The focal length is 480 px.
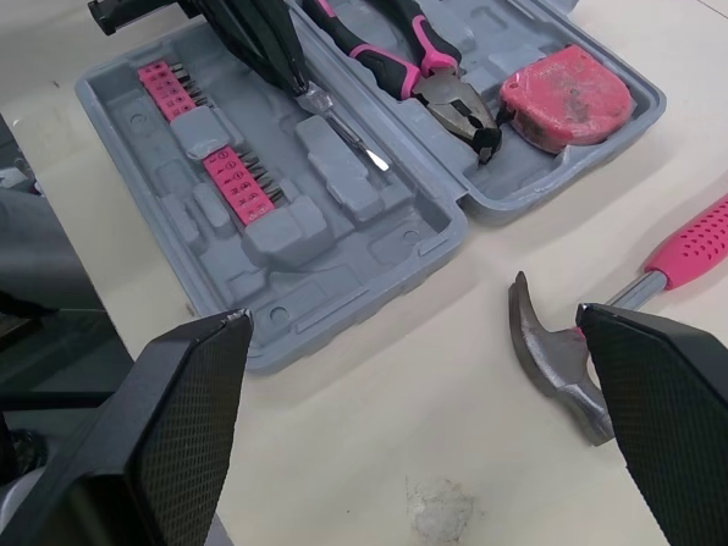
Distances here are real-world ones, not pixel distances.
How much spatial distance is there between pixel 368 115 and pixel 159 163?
0.113 m

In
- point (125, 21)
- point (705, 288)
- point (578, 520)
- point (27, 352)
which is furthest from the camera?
point (27, 352)

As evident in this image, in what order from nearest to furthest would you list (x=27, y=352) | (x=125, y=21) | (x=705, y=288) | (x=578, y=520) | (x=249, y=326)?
(x=249, y=326)
(x=578, y=520)
(x=705, y=288)
(x=125, y=21)
(x=27, y=352)

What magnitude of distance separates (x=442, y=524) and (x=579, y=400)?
72mm

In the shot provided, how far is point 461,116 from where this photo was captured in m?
0.243

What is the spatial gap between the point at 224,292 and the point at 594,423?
161 mm

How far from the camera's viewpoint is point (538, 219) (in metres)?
0.241

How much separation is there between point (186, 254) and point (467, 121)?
148 millimetres

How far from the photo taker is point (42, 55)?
1.042 ft

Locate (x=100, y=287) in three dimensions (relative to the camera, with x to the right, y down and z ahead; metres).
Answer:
(-0.127, 0.007, 0.234)

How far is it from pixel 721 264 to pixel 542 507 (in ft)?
0.479

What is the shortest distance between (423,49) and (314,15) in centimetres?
7.1

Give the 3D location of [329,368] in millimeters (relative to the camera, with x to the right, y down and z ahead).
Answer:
(-15, 41, 209)

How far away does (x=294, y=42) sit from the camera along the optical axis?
24.4 cm

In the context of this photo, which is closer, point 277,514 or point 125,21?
point 277,514

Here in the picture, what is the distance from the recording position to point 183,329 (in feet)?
0.281

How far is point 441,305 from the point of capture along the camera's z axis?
0.221 metres

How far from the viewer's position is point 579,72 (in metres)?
0.248

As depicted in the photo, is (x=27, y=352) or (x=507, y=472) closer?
(x=507, y=472)

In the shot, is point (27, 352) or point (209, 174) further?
point (27, 352)

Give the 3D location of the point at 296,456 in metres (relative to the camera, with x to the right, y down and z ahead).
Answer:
(-0.027, 0.074, 0.194)

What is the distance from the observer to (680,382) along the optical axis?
69 mm

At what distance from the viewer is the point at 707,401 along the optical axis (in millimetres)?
63
